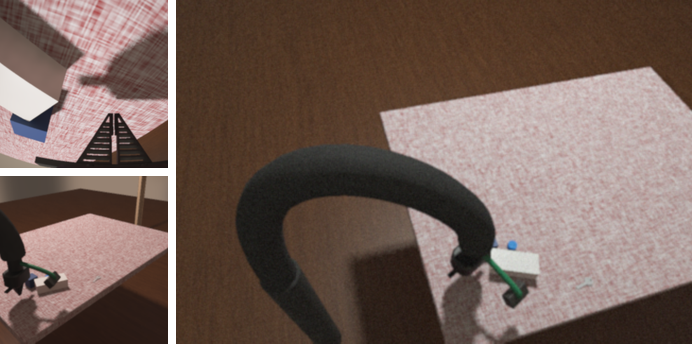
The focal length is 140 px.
The cube @ <32, 126> lies at a distance from pixel <156, 100> of about 125 mm.
The cube @ <32, 126> lies at roughly 120 mm from the camera.
Of pixel <19, 22> and pixel <129, 78>, the shallower in depth is pixel <19, 22>.
Looking at pixel <156, 100> and pixel <58, 135>, the camera sits closer to pixel <156, 100>.
The distance from the camera to pixel <15, 28> is 90 mm.
